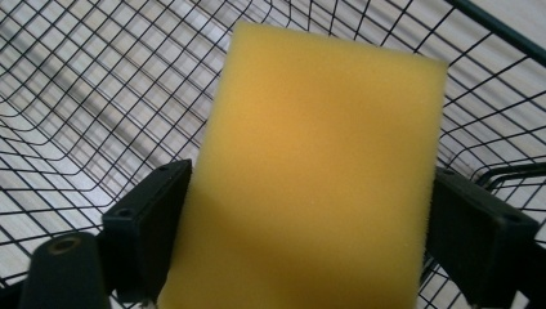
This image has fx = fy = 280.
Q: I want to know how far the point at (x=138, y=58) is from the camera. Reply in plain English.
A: Around 6.5 in.
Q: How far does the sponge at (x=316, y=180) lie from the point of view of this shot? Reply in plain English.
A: It's about 3.1 in away.
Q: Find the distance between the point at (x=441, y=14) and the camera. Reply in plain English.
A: The camera is 6.3 in from the point at (x=441, y=14).
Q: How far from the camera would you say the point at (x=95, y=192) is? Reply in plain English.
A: Roughly 6.2 in from the viewpoint.
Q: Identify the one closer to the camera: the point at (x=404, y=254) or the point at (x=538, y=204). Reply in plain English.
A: The nearer one is the point at (x=404, y=254).
